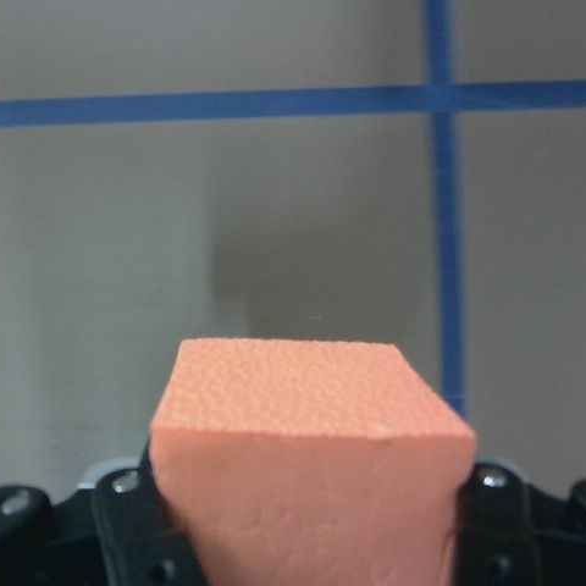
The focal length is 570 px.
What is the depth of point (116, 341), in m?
0.235
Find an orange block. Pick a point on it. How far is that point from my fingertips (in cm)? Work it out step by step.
Where the fingertips would meet: at (291, 429), depth ≈ 15.9 cm
Orange block: at (309, 463), depth ≈ 10.0 cm
Ahead = object depth - fingertip depth = 10.0 - 15.9 = -5.9 cm
Right of the fingertips ≈ -0.1 cm
Down from the fingertips ≈ -0.8 cm
Distance = √(ahead² + right² + down²) = √((-5.9)² + (-0.1)² + (-0.8)²) = 6.0 cm
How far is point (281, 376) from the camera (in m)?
0.125
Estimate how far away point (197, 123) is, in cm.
21.9
